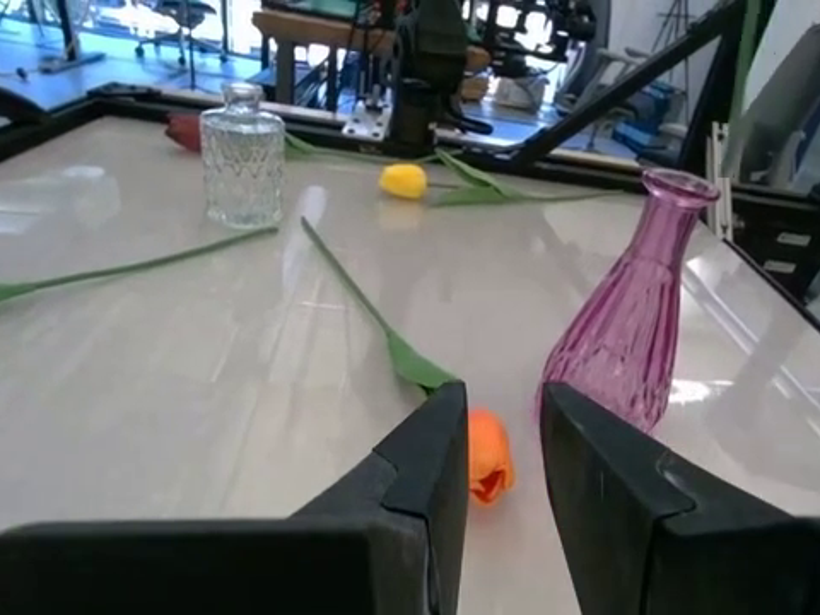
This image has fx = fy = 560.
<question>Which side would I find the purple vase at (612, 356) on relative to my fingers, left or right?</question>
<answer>Right.</answer>
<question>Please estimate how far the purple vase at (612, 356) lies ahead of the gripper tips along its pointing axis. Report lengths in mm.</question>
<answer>151 millimetres.</answer>
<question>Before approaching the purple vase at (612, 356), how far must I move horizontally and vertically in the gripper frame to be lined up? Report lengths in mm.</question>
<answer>67 millimetres right / 57 millimetres down.</answer>
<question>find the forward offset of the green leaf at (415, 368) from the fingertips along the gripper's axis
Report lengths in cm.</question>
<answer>19.2 centimetres.</answer>
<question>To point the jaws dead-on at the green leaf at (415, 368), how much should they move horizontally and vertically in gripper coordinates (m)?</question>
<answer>0.032 metres left / 0.083 metres down.</answer>
